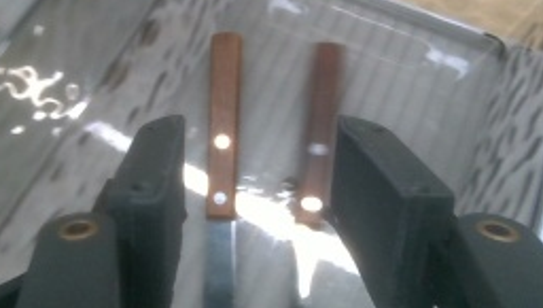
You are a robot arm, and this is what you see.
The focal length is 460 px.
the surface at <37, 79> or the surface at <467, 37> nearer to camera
the surface at <37, 79>

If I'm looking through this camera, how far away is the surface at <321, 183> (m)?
0.231 m

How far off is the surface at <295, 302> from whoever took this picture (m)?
0.215 m

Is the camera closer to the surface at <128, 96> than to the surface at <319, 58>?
yes

